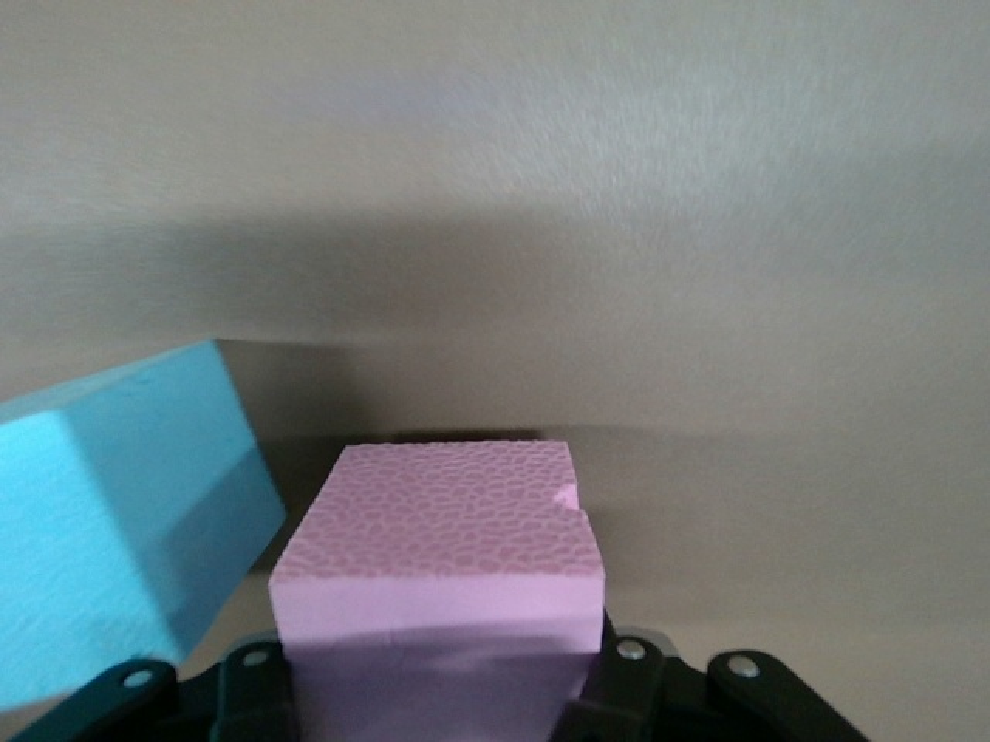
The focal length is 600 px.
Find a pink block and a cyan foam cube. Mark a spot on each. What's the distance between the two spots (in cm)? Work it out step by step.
Pink block: at (438, 583), depth ~ 10.8 cm
Cyan foam cube: at (143, 506), depth ~ 12.8 cm
Difference in the image plane ~ 6.6 cm
Depth difference = 12.8 - 10.8 = 2.0 cm
Distance = sqrt(difference in the image plane**2 + depth difference**2) = sqrt(6.6**2 + 2.0**2) = 6.9 cm
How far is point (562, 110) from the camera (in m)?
0.151
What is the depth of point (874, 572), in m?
0.184
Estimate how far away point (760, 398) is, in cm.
17.0
